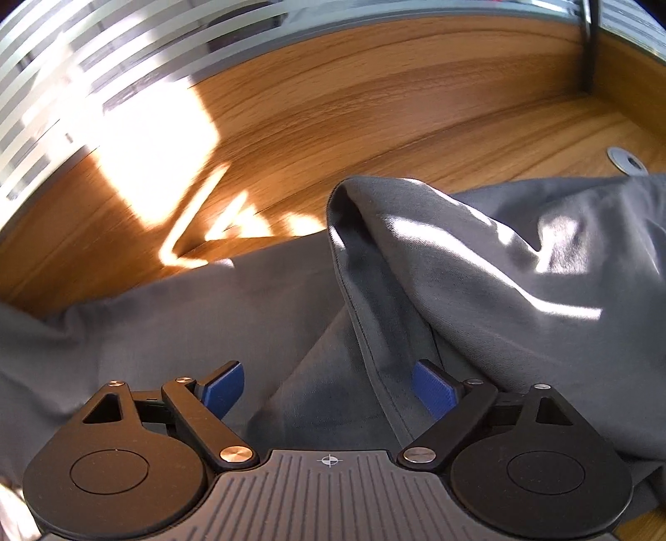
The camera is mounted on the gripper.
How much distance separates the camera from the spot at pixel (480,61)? About 249mm.
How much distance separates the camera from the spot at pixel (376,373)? About 154mm.
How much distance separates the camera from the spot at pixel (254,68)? About 192mm.
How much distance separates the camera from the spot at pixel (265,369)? About 187mm.
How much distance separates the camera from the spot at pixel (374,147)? About 288mm.
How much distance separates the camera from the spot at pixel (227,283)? About 227mm.
